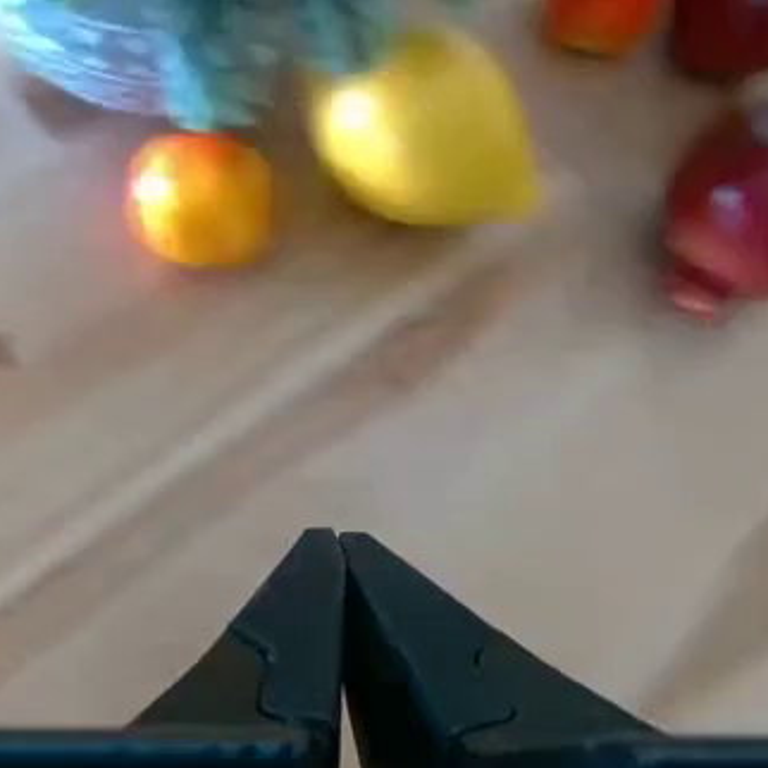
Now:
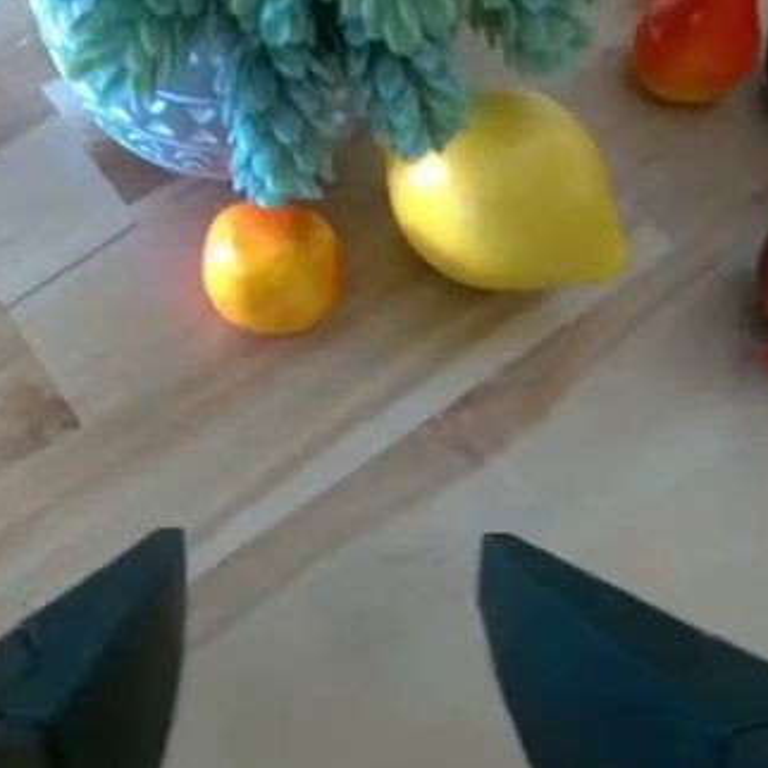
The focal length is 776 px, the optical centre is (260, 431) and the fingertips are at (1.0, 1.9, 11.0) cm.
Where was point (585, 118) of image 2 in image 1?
[502, 61]
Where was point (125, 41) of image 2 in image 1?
out of view
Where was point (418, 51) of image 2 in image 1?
out of view
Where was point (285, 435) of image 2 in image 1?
[220, 368]
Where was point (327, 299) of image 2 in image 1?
[260, 233]
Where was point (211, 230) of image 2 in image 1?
[140, 161]
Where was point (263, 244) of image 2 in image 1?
[195, 174]
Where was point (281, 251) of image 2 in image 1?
[214, 182]
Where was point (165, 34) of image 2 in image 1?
out of view
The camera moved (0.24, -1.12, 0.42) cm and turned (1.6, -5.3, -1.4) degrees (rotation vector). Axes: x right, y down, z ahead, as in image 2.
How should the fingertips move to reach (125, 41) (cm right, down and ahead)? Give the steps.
Same point in image 1: out of view, so can't triangulate
Depth ≈ 13.6 cm
Right of the camera = (x − centre x) × depth ÷ focal length = (125 − 260) × 13.6 ÷ 776 = -2.4 cm
Down from the camera = (y − centre y) × depth ÷ focal length = (41 − 431) × 13.6 ÷ 776 = -6.8 cm
From the fingertips = (right, down, depth) − fingertips = (-2.4, -6.8, 13.6) − (1.0, 1.9, 11.0) = (-3.4, -8.7, 2.6) cm
Is that point where the fingertips would close? no
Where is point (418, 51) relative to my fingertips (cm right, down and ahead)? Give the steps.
Same point in image 1: out of view, so can't triangulate
Depth ≈ 13.1 cm
Right of the camera = (x − centre x) × depth ÷ focal length = (418 − 260) × 13.1 ÷ 776 = 2.7 cm
Down from the camera = (y − centre y) × depth ÷ focal length = (51 − 431) × 13.1 ÷ 776 = -6.4 cm
From the fingertips = (right, down, depth) − fingertips = (2.7, -6.4, 13.1) − (1.0, 1.9, 11.0) = (1.7, -8.3, 2.1) cm
Is that point where the fingertips would close? no
